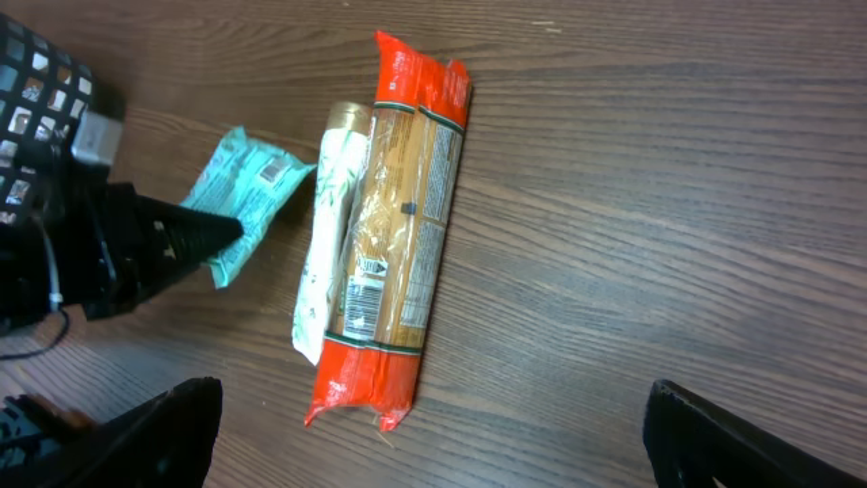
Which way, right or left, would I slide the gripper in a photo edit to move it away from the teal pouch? Right.
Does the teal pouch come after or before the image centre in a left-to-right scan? Before.
